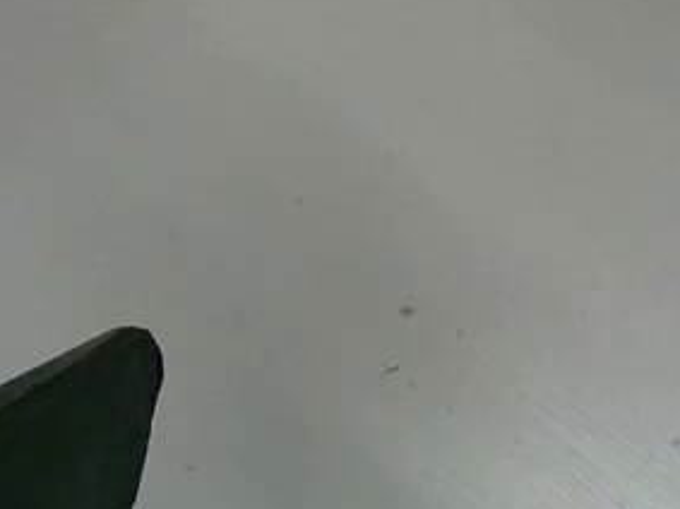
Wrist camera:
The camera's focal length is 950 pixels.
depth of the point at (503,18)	48.7cm
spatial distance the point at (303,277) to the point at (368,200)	4.8cm
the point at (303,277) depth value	41.7cm
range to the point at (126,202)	42.7cm
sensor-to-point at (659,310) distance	42.1cm
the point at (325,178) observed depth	43.8cm
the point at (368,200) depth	43.5cm
